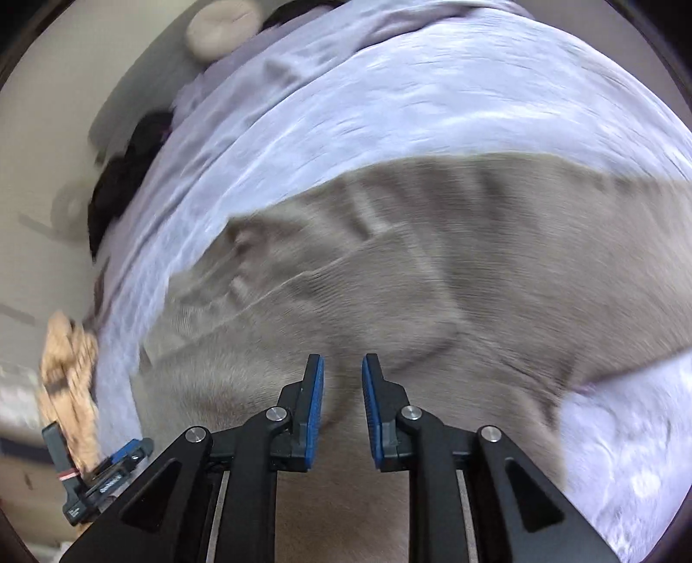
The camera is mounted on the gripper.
What's the z-distance of the surface at (142,349) from the camera (inches)? Round it. Digits only. -> 12
What's the depth to the surface at (208,192) (inches)? Round it. Digits only. -> 11
What distance is the surface at (302,225) from the camera at (inches)? Round it. Digits only. -> 7
i need the depth for the surface at (184,136)
[inches] Round it. Digits only. -> 18
